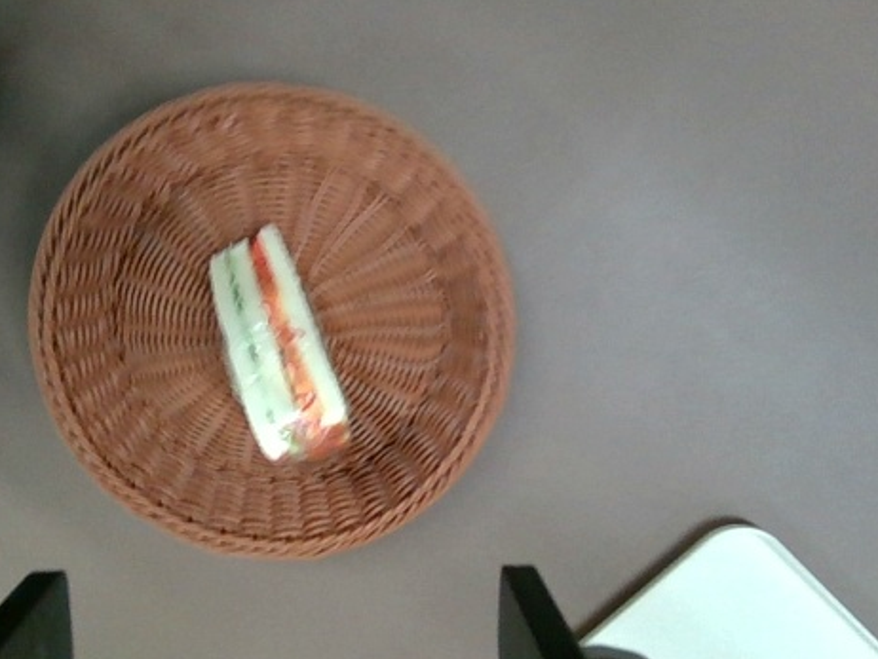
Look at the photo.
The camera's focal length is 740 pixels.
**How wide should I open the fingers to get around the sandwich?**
about 5.2 cm

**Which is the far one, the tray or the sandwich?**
the tray

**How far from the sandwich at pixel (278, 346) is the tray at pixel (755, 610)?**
about 40.5 cm

